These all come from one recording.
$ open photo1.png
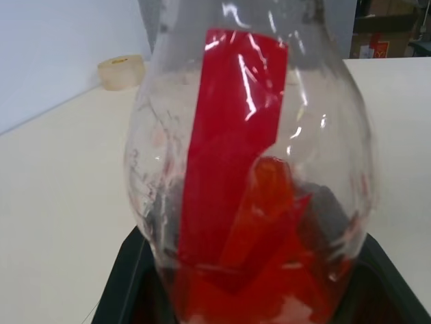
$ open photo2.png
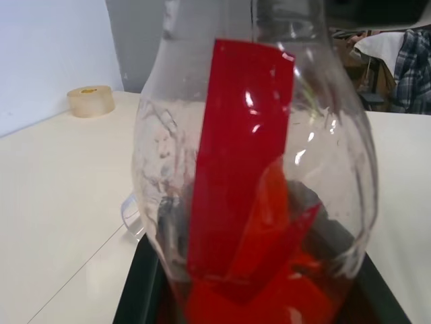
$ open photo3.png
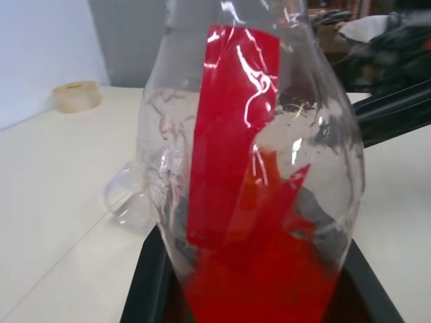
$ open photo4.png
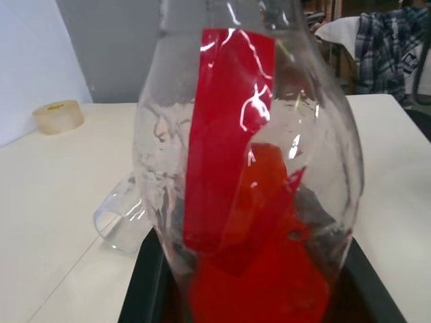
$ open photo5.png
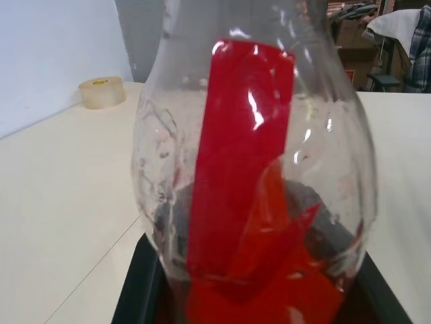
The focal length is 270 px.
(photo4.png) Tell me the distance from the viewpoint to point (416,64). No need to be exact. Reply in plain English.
The camera sees point (416,64) at a depth of 990 mm.
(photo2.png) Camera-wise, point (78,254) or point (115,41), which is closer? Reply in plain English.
Looking at point (78,254) and point (115,41), what sits nearer the lens is point (78,254).
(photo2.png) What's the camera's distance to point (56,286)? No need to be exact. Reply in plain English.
The distance from the camera to point (56,286) is 246 mm.
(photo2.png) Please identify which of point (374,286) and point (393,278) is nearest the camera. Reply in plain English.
Between point (374,286) and point (393,278), the one more in the foreground is point (374,286).
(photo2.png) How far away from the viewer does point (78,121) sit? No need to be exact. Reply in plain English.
The image puts point (78,121) at a depth of 634 mm.
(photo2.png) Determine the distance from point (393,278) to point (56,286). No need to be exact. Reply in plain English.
The Euclidean distance from point (393,278) to point (56,286) measures 311 mm.
